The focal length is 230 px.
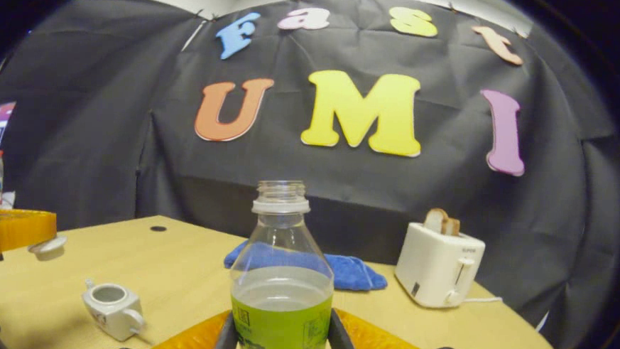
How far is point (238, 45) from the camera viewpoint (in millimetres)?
922

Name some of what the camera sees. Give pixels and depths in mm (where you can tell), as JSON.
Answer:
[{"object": "water bottle", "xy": [282, 320]}, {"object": "white lid", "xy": [47, 247]}, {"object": "white teapot", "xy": [112, 311], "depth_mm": 121}, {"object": "wooden table", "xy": [170, 254], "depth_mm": 430}]

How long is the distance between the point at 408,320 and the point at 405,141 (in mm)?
523

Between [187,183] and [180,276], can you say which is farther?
[187,183]

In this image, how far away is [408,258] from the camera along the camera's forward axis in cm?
47.9

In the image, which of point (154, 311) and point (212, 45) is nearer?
point (154, 311)

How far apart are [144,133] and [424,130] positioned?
46.12 inches

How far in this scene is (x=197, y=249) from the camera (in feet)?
1.680

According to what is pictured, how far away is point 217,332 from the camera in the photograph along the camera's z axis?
0.277 feet

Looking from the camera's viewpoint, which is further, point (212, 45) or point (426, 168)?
point (212, 45)

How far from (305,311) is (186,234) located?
67.4 cm

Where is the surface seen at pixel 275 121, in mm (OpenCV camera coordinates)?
(-114, -206, 755)

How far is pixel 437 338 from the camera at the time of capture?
0.745 ft

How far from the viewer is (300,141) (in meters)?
0.716

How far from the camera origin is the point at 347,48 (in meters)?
0.759

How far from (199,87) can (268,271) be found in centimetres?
107.5

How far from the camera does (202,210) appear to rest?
30.00 inches

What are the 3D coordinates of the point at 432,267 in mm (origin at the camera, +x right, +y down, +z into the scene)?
(240, 186, 354)
